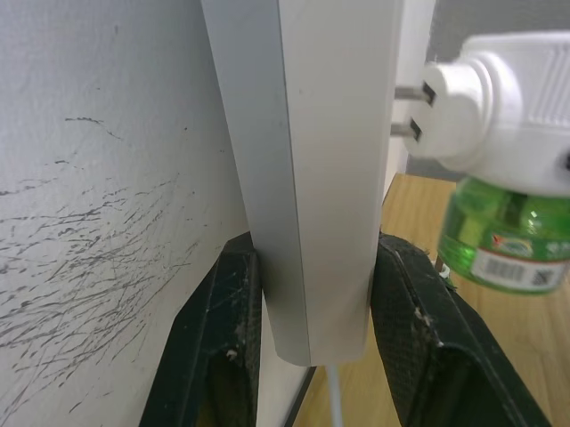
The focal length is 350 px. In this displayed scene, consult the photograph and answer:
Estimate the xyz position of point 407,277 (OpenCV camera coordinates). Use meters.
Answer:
(0.024, 0.013, 0.069)

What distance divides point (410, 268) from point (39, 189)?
0.076 metres

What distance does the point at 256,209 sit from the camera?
0.076m

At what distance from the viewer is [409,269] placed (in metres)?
0.071

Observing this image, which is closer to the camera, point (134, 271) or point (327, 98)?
point (327, 98)

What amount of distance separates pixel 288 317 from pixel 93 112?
6.7cm

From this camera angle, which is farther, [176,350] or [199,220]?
[199,220]

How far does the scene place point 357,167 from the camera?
69 mm

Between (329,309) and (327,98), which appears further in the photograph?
(329,309)

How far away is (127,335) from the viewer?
9.8 cm

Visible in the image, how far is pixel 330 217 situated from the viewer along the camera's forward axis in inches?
2.90

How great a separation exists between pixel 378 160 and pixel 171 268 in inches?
2.79

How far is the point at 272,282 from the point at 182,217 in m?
0.037

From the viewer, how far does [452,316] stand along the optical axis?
6.2 cm

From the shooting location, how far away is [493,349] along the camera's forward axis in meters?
0.060

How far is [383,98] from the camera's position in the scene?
0.064 meters

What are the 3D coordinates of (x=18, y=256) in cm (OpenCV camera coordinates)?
(-5.3, 0.9, 6.8)

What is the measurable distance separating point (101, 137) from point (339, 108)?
0.053 m

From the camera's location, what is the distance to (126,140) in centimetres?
8.3

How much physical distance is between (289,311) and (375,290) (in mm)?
23

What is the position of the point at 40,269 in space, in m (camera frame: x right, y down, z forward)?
(-0.051, 0.012, 0.073)
